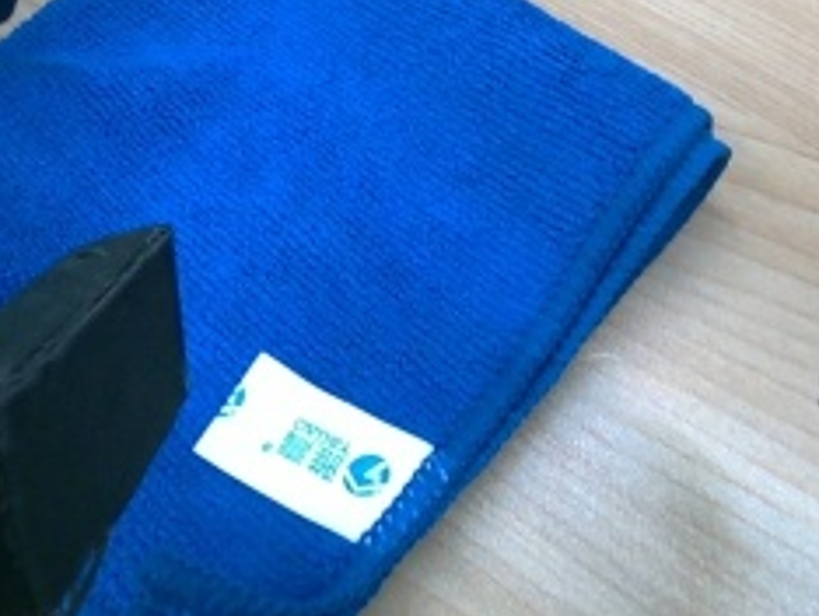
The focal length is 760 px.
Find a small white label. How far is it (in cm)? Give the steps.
Location: (302, 446)
Edges: (227, 403), (392, 495)
Size in pixels = √((392 − 227)² + (495 − 403)²) = 189 px
True size ≈ 3.4 cm
Distance from the camera = focal length × true size / size in pixels = 760 × 3.4 / 189 = 13.7 cm
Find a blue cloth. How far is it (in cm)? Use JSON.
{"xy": [421, 173], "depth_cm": 15.6}
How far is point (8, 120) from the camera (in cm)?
16.4
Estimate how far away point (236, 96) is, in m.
0.171
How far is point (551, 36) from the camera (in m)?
0.160
